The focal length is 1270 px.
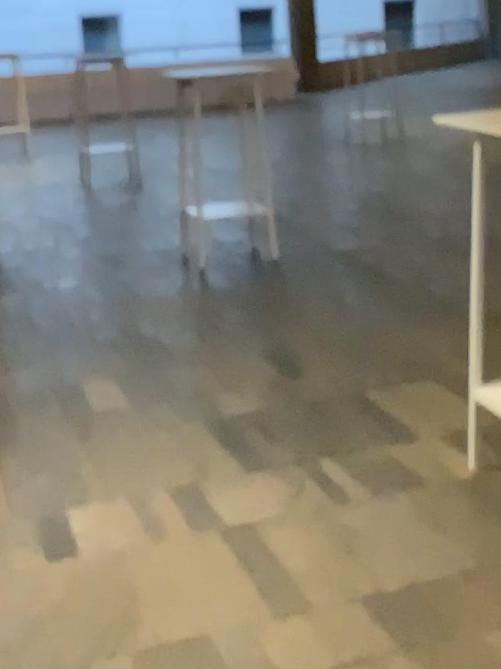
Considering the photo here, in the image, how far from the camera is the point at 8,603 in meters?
3.61

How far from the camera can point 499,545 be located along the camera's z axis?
3.70 m

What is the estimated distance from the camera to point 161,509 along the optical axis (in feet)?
13.6

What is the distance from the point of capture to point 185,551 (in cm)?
383

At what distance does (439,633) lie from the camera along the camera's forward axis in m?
3.24

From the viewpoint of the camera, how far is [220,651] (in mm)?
3255
